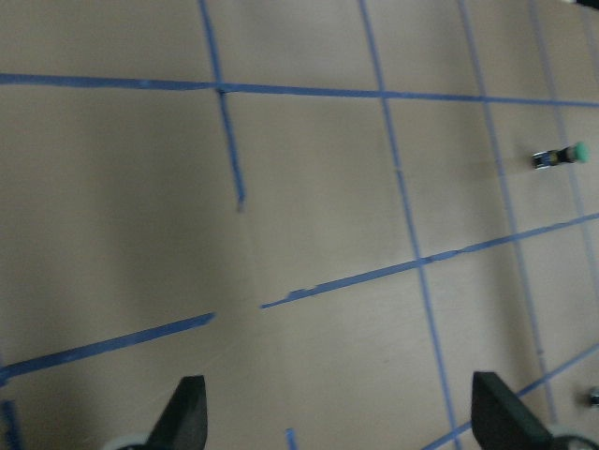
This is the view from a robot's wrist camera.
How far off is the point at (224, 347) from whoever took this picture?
Around 17.6 inches.
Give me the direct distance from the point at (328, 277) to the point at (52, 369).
Around 11.4 inches.
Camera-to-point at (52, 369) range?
Around 14.5 inches.
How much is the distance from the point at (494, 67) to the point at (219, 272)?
Around 22.5 inches.
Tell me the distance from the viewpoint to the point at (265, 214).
Around 19.0 inches.
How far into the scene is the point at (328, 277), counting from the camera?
Around 20.5 inches.
